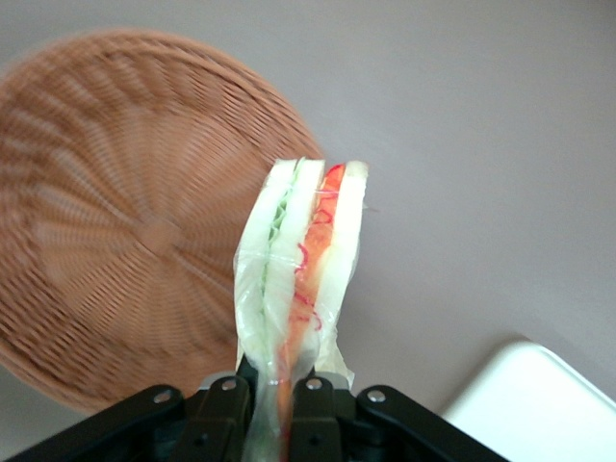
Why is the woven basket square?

The woven basket isn't square; it's round.

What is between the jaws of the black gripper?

A sandwich in clear plastic wrap is between the gripper's jaws.

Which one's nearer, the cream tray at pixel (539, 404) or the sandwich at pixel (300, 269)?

The sandwich

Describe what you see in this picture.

A black gripper holds a wrapped sandwich above a grey surface, with a brown wicker basket on the left and a white object with a rounded corner at the lower right.

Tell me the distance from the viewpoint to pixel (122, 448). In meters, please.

Roughly 0.094 metres

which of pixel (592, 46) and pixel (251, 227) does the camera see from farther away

Pixel (592, 46)

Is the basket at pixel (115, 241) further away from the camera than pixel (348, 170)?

Yes

